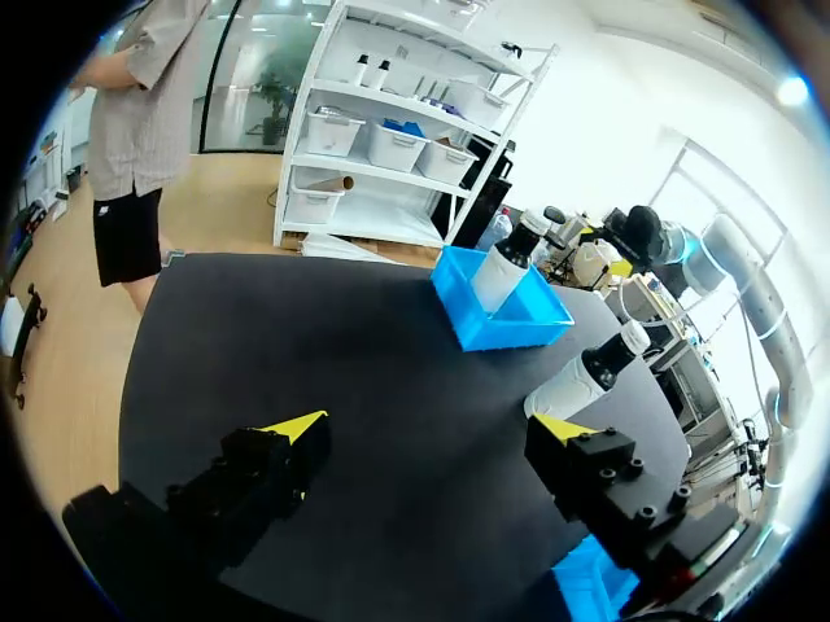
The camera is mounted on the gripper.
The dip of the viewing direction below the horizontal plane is 41 deg.
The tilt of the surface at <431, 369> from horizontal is 0 deg.
